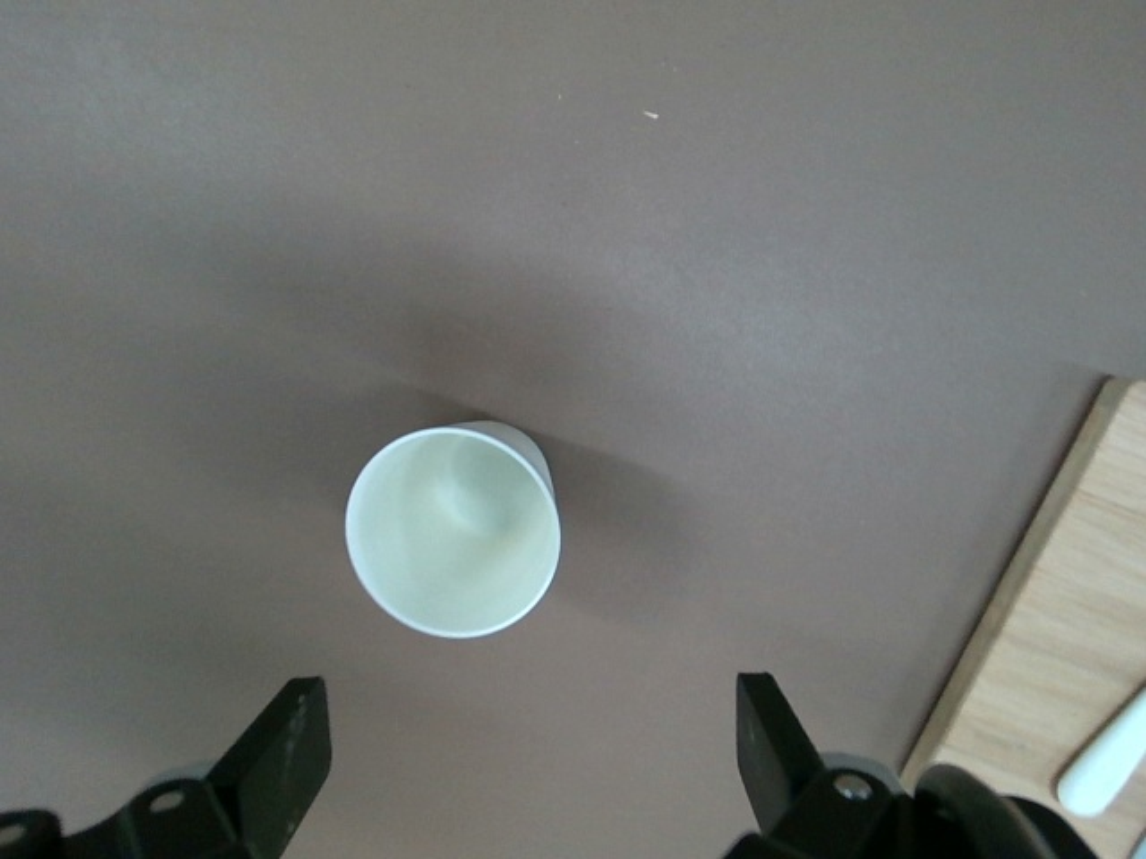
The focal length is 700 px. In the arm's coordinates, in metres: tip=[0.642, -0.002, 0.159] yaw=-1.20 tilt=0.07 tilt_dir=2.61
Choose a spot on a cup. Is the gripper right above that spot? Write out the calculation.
Cup: pixel (452, 509)
Spot straight below the gripper: (557, 561)
Offset right in the image ≈ -0.054 m
Offset up in the image ≈ -0.001 m
Image right, in the arm's axes = (cos(yaw), sin(yaw)) = (cos(-1.20), sin(-1.20)) = (0.362, -0.932)
Image up, in the arm's axes = (-sin(yaw), cos(yaw)) = (0.932, 0.362)
Move = offset right × image right + offset up × image up = -0.054 × (0.362, -0.932) + (-0.001) × (0.932, 0.362) = (-0.020, 0.050) m
Goal = tip + move = (0.642, -0.002) + (-0.020, 0.050) = (0.622, 0.048) m
Distance to move = √((-0.020)² + 0.050²) = 0.054 m
Lined up (within 0.02 m)? 0.054 ≥ 0.02, so no
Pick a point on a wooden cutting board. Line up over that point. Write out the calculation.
Wooden cutting board: pixel (1051, 661)
Spot straight below the gripper: (557, 561)
Offset right in the image ≈ 0.215 m
Offset up in the image ≈ -0.066 m
Image right, in the arm's axes = (cos(yaw), sin(yaw)) = (cos(-1.20), sin(-1.20)) = (0.362, -0.932)
Image up, in the arm's axes = (-sin(yaw), cos(yaw)) = (0.932, 0.362)
Move = offset right × image right + offset up × image up = 0.215 × (0.362, -0.932) + (-0.066) × (0.932, 0.362) = (0.016, -0.224) m
Goal = tip + move = (0.642, -0.002) + (0.016, -0.224) = (0.658, -0.226) m
Distance to move = √(0.016² + (-0.224)²) = 0.225 m
Lined up before the move (within 0.02 m)? 0.225 ≥ 0.02, so no
